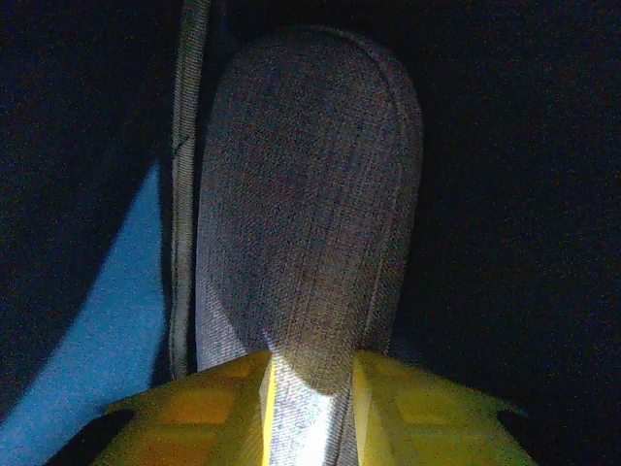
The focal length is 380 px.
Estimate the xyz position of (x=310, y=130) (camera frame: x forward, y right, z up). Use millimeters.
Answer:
(90, 1, 24)

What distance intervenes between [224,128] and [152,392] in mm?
66

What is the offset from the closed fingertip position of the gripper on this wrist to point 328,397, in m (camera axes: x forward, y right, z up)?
(0.002, 0.004, -0.008)

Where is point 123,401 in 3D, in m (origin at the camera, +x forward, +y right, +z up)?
(0.067, -0.033, -0.030)

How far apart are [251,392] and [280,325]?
2.8 centimetres

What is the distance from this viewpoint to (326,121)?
89 millimetres

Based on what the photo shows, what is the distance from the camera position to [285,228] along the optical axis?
3.74 inches

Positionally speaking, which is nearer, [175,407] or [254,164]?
[175,407]

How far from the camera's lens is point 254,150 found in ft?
0.319

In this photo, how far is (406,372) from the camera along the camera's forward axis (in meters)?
0.077

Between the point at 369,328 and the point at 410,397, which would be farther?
the point at 369,328

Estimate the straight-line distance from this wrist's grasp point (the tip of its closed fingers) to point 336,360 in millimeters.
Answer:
6

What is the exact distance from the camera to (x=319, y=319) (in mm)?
94

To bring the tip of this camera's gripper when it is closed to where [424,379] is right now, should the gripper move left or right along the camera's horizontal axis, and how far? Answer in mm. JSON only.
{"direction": "right", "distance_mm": 21}

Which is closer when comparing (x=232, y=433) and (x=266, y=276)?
(x=232, y=433)

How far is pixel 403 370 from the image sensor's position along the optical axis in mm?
78

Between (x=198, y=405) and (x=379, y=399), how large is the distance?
0.108 feet

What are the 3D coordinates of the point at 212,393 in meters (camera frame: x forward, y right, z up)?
(0.071, -0.018, -0.030)

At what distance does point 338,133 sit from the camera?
0.088m

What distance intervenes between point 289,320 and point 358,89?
0.058 m

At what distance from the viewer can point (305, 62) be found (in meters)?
0.089

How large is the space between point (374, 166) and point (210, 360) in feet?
0.247

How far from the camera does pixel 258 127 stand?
96mm

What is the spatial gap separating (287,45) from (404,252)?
0.058 m
